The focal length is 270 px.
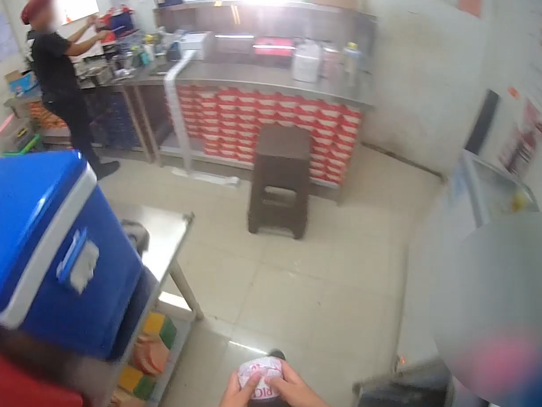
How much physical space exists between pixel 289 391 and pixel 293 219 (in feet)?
4.10

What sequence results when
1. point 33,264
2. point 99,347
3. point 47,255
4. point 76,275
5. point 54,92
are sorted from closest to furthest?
point 33,264 < point 47,255 < point 76,275 < point 99,347 < point 54,92

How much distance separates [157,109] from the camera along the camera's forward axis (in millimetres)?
1777

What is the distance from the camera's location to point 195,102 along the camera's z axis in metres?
1.71

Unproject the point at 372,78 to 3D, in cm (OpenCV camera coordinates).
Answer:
(66.5, -78.2, 149.8)

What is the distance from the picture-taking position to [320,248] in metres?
1.62

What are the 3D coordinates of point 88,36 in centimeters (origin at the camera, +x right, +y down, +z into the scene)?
(-122.0, -128.8, 137.8)

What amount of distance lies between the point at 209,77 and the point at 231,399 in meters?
1.61

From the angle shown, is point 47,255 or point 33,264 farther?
point 47,255

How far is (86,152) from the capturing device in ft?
6.13

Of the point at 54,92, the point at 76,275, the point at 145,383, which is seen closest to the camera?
the point at 76,275

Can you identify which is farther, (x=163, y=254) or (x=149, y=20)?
(x=149, y=20)

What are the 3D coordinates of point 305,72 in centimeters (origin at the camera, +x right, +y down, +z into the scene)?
(20.7, -69.5, 133.1)

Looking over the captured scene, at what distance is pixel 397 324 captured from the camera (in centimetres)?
131.4

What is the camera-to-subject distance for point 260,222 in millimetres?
1622

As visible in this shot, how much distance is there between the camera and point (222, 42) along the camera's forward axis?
1.62 m

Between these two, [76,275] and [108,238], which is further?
[108,238]

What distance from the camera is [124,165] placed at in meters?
2.08

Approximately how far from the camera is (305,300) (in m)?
1.44

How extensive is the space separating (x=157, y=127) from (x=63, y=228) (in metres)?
1.73

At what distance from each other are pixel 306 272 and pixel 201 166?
1.06m

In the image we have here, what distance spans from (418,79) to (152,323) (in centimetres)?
200.2

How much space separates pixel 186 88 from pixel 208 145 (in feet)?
1.44
